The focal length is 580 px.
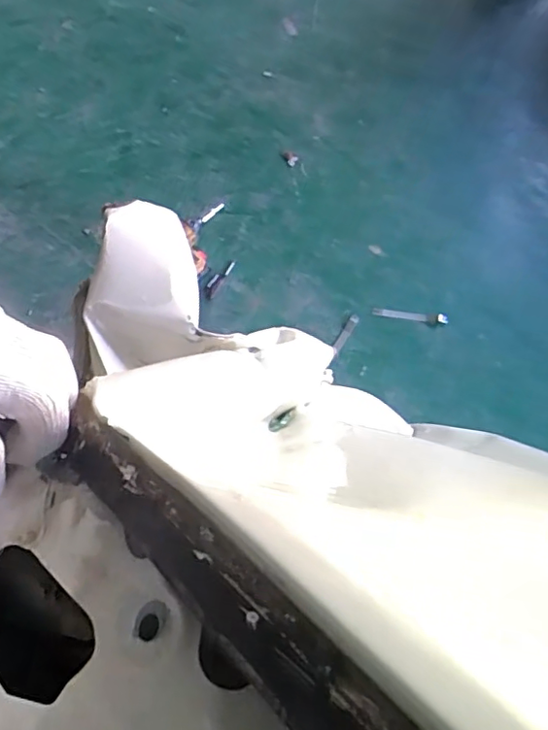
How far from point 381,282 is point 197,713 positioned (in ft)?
5.310

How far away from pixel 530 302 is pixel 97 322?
5.109 feet

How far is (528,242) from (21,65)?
1794 millimetres

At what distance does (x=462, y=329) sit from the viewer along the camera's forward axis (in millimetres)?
1702

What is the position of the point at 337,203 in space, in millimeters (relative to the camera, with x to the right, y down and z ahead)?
(207, -525, 1896)

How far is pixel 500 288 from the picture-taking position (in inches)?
68.80

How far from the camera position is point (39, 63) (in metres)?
2.079

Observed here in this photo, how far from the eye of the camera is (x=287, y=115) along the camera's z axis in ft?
6.797

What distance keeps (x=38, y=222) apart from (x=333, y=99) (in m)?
1.081

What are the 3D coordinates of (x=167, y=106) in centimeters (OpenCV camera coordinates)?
(-37.4, -91.1, 205.6)

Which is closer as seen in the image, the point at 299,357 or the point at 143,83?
the point at 299,357

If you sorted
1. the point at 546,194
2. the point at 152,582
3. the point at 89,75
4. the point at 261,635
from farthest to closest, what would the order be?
the point at 89,75 → the point at 546,194 → the point at 152,582 → the point at 261,635

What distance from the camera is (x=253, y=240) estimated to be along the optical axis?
6.004 feet

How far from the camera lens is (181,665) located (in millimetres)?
219

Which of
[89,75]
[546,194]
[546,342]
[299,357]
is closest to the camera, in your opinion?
[299,357]

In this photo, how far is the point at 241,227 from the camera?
1.889 meters

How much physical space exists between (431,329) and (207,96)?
3.759ft

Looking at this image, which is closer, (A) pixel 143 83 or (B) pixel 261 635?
(B) pixel 261 635

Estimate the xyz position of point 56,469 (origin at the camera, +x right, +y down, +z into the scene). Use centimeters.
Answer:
(-11.2, 5.4, 30.1)

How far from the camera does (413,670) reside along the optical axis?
0.154m

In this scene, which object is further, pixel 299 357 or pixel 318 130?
pixel 318 130

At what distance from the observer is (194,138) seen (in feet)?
6.555

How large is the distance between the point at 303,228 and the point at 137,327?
1554 mm
